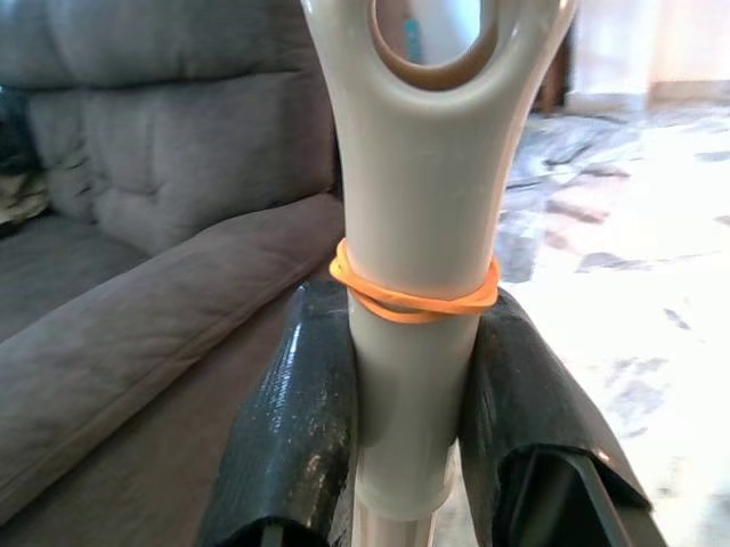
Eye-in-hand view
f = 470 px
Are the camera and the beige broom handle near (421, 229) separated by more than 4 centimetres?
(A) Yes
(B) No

A

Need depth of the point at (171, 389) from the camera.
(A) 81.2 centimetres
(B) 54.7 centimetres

B

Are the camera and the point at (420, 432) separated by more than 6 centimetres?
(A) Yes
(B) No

A

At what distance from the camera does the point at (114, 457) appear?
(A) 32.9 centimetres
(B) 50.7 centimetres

B

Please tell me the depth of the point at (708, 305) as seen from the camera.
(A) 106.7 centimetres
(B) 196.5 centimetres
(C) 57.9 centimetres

A

